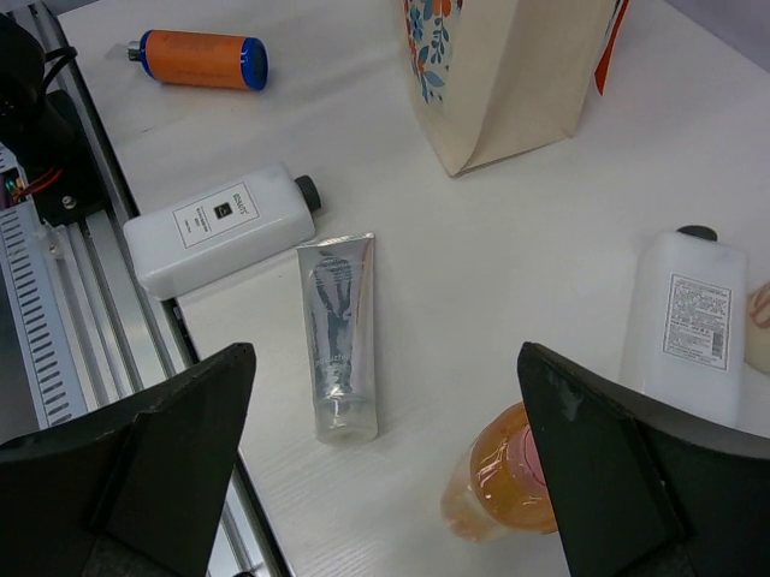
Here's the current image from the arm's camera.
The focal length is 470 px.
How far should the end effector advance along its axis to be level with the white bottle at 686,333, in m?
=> Roughly 0.129 metres
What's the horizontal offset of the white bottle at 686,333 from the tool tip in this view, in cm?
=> Right: 23.4 centimetres
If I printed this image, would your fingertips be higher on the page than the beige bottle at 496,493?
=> Yes
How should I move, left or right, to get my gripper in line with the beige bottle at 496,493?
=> Right
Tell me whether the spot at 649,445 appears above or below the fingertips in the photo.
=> Below
